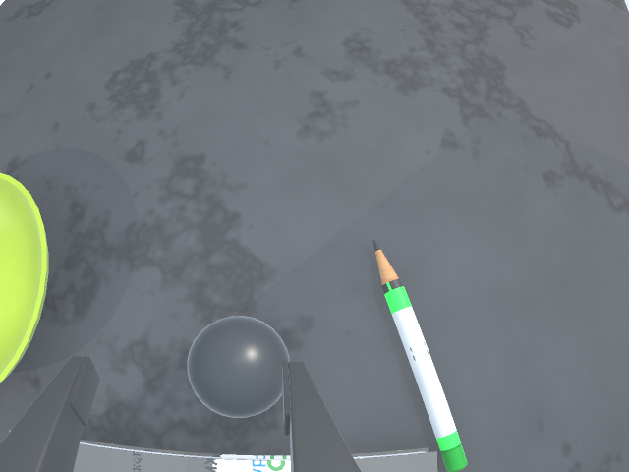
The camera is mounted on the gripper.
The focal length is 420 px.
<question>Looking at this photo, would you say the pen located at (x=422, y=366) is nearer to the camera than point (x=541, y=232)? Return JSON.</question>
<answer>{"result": true}</answer>
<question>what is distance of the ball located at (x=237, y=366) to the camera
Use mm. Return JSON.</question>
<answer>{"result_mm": 147}</answer>
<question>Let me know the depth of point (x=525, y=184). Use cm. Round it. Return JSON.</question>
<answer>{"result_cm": 23}</answer>
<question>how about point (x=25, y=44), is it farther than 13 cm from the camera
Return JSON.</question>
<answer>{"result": true}</answer>
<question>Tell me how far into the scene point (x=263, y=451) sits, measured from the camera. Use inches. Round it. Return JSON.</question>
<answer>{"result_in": 7}</answer>
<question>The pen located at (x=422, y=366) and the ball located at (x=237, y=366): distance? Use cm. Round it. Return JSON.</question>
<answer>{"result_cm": 8}</answer>
